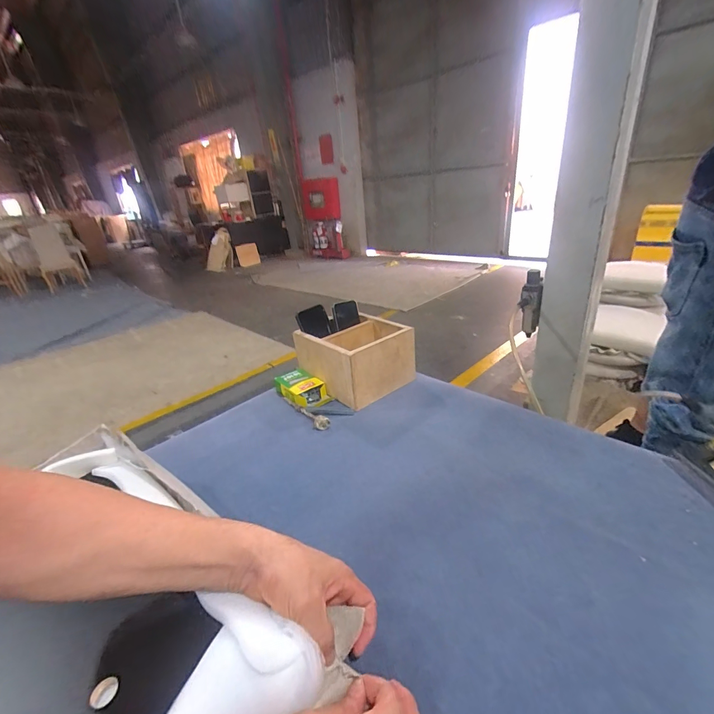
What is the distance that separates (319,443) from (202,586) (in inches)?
13.56

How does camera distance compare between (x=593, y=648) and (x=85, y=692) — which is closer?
(x=85, y=692)

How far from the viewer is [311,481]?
0.574 meters

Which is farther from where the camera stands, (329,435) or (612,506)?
(329,435)

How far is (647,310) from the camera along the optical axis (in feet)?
6.269

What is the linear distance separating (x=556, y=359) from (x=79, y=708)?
125.2 centimetres

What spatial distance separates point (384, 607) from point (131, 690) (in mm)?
242

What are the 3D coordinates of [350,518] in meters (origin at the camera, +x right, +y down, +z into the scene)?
(-0.009, 0.228, 0.507)

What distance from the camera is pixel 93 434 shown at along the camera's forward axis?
0.562 m

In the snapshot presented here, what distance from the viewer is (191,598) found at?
0.363 metres

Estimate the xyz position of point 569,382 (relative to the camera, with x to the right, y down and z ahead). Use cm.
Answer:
(67.5, 8.3, 114.4)

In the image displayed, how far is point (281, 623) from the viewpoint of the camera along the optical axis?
1.052 ft

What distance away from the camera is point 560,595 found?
1.301 feet

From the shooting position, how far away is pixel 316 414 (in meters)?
0.747

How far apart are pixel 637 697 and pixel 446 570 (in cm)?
18.7

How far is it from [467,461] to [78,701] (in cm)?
52.3

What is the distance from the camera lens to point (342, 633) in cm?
34.8

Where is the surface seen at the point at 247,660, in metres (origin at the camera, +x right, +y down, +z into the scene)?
(-0.090, 0.248, 0.294)

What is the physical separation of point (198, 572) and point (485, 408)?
0.571 m

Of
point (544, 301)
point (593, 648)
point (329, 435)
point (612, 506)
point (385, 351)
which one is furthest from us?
point (544, 301)

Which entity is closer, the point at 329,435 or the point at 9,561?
the point at 9,561

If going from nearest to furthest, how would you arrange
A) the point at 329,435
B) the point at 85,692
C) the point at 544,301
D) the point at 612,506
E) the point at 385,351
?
the point at 85,692
the point at 612,506
the point at 329,435
the point at 385,351
the point at 544,301

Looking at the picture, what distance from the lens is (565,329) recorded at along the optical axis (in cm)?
109.8
